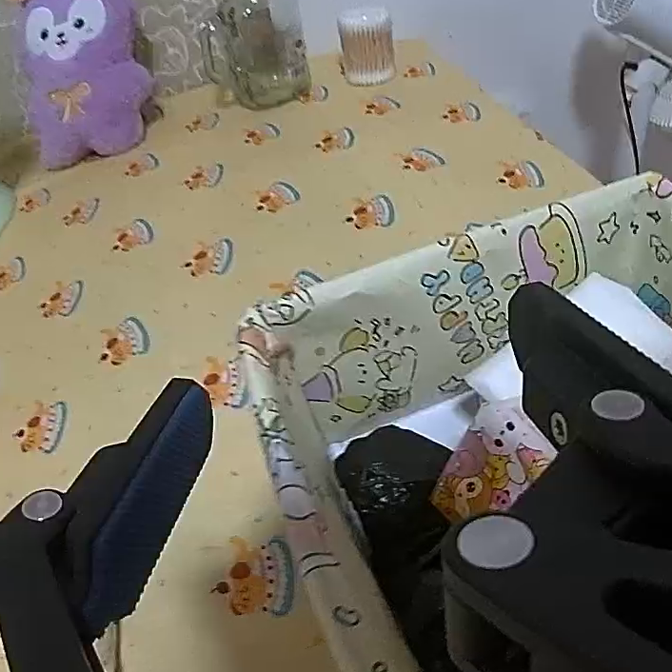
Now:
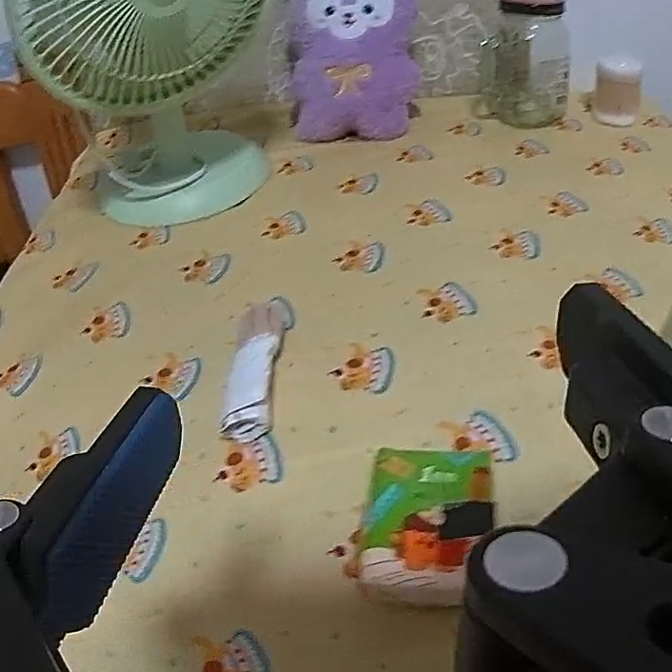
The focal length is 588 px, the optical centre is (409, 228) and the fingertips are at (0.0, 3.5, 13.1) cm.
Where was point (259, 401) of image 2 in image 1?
out of view
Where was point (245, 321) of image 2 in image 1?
out of view
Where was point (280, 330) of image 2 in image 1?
out of view
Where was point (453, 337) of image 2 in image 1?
[119, 382]
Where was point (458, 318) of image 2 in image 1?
[129, 359]
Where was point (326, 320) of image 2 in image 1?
[21, 376]
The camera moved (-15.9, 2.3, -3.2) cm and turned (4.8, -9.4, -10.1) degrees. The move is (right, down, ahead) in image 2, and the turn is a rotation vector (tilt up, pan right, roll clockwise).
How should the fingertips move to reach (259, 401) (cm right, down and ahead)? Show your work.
In image 1: out of view, so can't triangulate
Depth ≈ 28.1 cm
Right of the camera ≈ -7.6 cm
Down from the camera ≈ 8.7 cm
Offset = (right, down, depth) − fingertips = (-7.6, 8.7, 28.1) − (0.0, 3.5, 13.1) = (-7.6, 5.2, 15.0) cm
Between the fingers? no
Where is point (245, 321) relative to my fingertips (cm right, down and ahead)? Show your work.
In image 1: out of view, so can't triangulate
Depth ≈ 34.1 cm
Right of the camera ≈ -9.9 cm
Down from the camera ≈ 5.5 cm
Offset = (right, down, depth) − fingertips = (-9.9, 5.5, 34.1) − (0.0, 3.5, 13.1) = (-9.9, 2.0, 21.0) cm
Between the fingers? no
